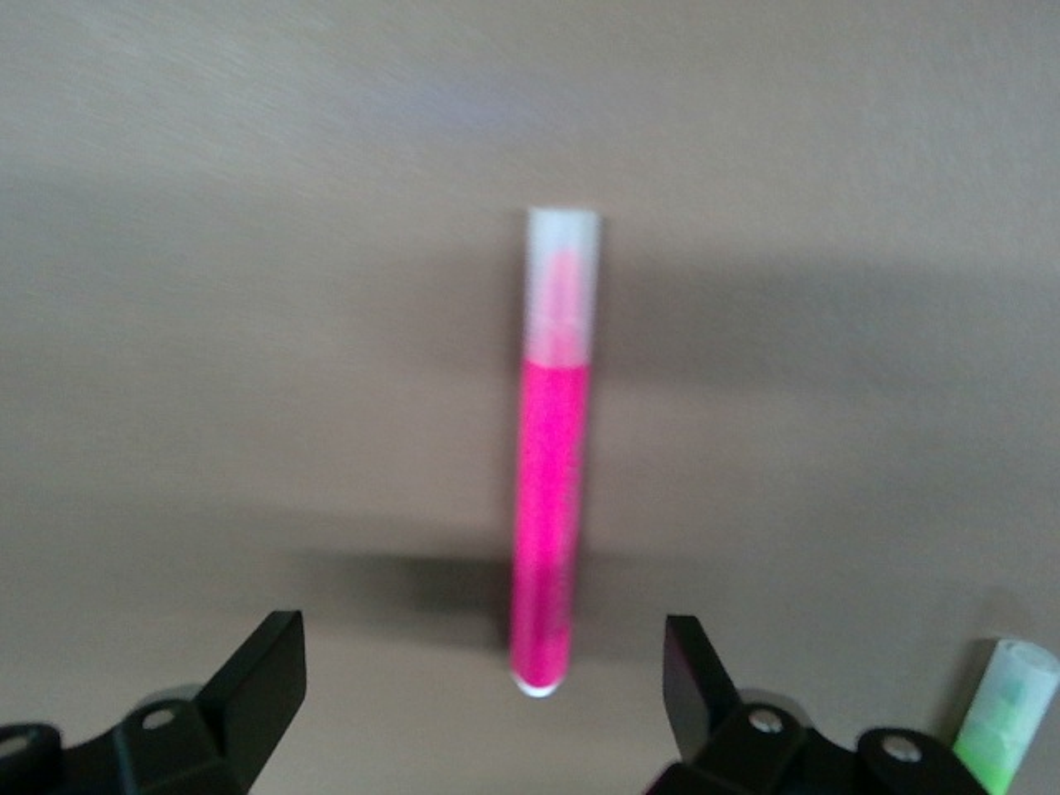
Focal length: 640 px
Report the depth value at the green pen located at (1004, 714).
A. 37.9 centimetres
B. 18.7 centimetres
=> B
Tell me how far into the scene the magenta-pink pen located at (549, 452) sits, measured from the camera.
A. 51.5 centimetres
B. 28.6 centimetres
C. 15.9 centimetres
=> C
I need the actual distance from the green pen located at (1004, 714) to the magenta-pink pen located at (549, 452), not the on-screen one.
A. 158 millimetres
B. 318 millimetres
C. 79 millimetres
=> A
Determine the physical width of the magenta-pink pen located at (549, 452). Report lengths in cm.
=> 1.7 centimetres
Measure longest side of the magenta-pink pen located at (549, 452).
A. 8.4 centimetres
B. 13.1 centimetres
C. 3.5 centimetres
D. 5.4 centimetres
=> B
